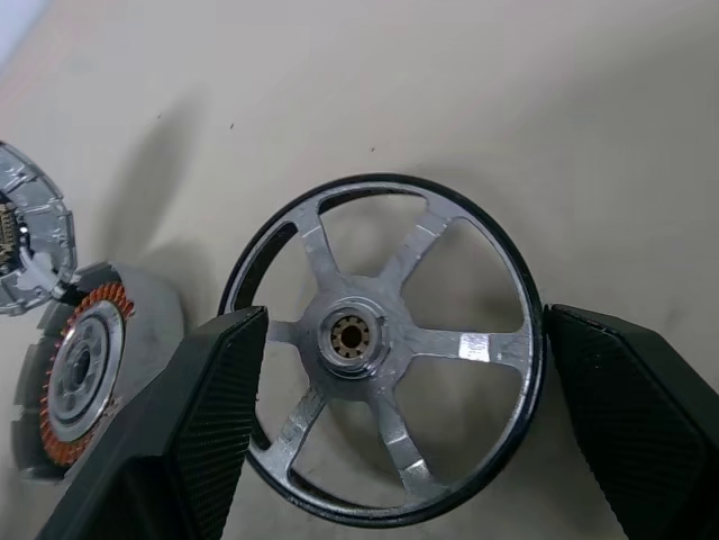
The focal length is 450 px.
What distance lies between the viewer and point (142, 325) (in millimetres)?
155

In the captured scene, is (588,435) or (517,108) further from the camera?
(517,108)

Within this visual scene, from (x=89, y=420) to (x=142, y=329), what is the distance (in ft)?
0.13

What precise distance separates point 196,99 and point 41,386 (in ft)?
0.51

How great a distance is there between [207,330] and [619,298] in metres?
0.09

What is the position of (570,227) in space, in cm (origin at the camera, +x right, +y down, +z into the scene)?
(5.0, -1.0, 10.4)

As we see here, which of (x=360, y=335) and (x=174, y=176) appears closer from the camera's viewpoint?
(x=360, y=335)

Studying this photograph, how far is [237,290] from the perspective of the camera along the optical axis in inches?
4.45

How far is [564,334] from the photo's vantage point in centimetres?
8.9

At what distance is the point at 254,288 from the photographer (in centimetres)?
11.8

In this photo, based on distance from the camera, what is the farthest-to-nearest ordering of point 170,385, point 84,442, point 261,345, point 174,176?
point 174,176 > point 84,442 > point 261,345 > point 170,385

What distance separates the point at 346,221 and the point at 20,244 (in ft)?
0.50

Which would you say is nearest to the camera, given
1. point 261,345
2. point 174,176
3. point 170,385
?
point 170,385

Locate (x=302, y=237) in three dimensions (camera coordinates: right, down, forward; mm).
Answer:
(-13, -8, 109)

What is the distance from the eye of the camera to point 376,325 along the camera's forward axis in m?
0.10

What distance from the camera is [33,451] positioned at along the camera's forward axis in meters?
0.18

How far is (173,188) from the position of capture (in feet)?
0.71

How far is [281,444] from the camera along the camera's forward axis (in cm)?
10.0

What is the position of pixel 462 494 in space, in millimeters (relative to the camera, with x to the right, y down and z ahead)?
(20, 42, 84)

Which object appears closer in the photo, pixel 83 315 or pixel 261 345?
pixel 261 345

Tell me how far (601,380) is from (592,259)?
3.3 cm

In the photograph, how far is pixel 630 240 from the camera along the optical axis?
9.7 cm

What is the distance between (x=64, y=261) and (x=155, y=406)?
0.16 meters
